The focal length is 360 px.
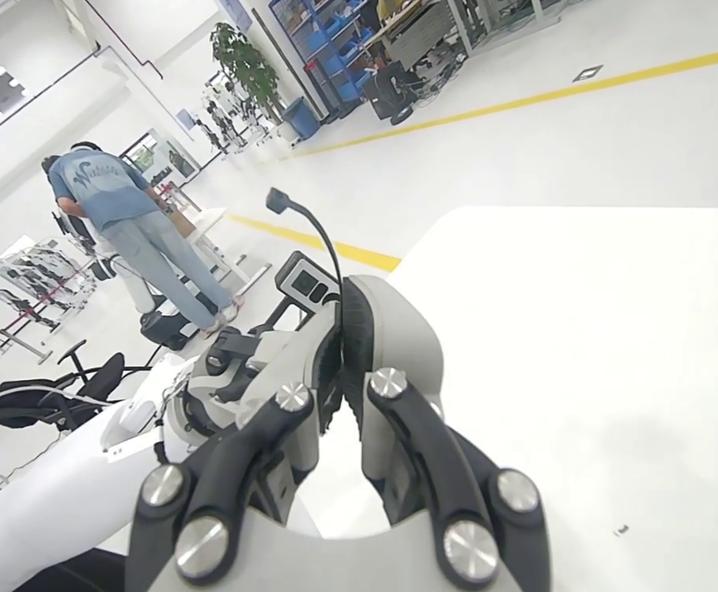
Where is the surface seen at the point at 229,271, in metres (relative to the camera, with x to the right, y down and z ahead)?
(-1.241, -0.230, 3.291)

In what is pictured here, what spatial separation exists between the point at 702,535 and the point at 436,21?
15.106ft

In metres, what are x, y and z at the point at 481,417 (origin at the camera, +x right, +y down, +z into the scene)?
(0.142, 0.144, 0.421)

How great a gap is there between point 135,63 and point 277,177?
128.02 inches

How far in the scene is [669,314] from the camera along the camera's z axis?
0.391 meters

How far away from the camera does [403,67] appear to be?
12.180 feet

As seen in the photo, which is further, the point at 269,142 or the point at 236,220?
the point at 269,142

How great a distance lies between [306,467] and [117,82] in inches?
296.32

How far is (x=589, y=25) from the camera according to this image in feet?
8.651

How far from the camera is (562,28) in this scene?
287.4 cm

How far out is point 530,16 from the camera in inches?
131.75

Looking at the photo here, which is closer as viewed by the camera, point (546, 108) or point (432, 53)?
point (546, 108)

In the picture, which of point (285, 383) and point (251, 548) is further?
point (285, 383)

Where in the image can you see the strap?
[280, 201]

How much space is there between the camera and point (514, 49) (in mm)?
3189

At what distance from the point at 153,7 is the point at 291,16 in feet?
8.705

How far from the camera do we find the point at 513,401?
16.25 inches

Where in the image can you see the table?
(594, 303)

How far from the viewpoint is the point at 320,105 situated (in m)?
5.216
